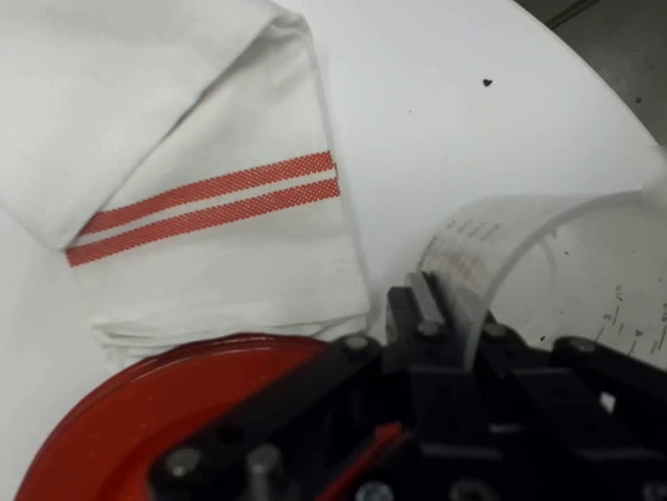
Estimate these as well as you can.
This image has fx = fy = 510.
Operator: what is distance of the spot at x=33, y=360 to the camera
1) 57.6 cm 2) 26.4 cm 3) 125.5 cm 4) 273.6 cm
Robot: 2) 26.4 cm
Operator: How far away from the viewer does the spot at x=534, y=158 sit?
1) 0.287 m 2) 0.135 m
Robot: 1) 0.287 m
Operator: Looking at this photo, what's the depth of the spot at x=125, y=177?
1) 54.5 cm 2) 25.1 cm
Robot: 2) 25.1 cm
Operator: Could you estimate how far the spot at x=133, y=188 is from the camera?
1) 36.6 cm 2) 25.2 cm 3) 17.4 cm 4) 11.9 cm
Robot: 2) 25.2 cm
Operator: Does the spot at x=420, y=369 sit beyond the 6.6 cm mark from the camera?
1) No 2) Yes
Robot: 2) Yes
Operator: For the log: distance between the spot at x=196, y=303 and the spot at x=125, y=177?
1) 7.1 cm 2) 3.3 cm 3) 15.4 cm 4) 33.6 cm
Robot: 1) 7.1 cm
